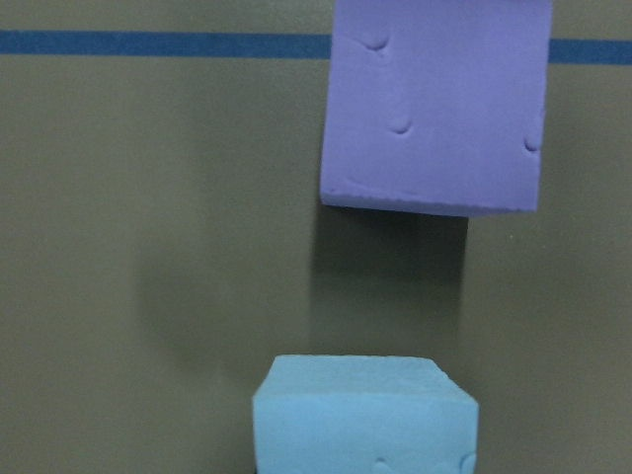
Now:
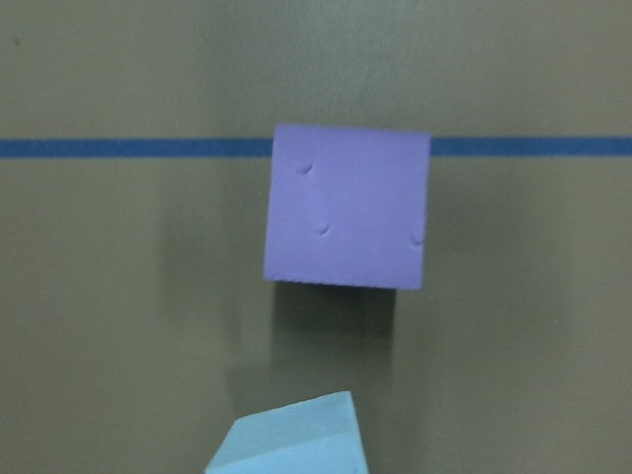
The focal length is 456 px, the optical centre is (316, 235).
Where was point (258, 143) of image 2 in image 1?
[295, 41]
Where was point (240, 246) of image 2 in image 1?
[272, 170]
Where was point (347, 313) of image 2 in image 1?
[404, 256]
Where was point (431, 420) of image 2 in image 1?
[504, 386]
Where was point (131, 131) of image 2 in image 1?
[135, 23]
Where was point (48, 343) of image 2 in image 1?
[34, 287]
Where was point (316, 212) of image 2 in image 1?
[394, 104]
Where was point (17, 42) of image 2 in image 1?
out of view
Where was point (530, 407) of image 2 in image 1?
[625, 372]
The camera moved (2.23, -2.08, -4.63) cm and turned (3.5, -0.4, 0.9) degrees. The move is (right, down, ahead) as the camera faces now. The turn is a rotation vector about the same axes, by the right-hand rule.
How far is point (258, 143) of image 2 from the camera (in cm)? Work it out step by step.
Same point in image 1: (295, 41)
Lens distortion: small
Corrected for the turn = (295, 41) rotated by (-3.5, 0.4, -0.9) degrees = (296, 73)
Shift in y = 73 - 143 = -70 px
Pixels from centre = 73 - 235 = -162 px
Depth = (focal length * move down - pixels from centre * move ahead) / shift = (456 * (-2.08) - (-162) * (-4.63)) / (-70) = (-948.48 - 750.06) / (-70) = -1698.54 / (-70) = 24.3 cm
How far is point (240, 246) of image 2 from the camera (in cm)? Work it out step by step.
Same point in image 1: (272, 170)
Lens distortion: small
Corrected for the turn = (272, 170) rotated by (-3.5, 0.4, -0.9) degrees = (275, 199)
Shift in y = 199 - 246 = -47 px
Pixels from centre = 199 - 235 = -36 px
Depth = (focal length * move down - pixels from centre * move ahead) / shift = (456 * (-2.08) - (-36) * (-4.63)) / (-47) = (-948.48 - 166.68) / (-47) = -1115.16 / (-47) = 23.7 cm
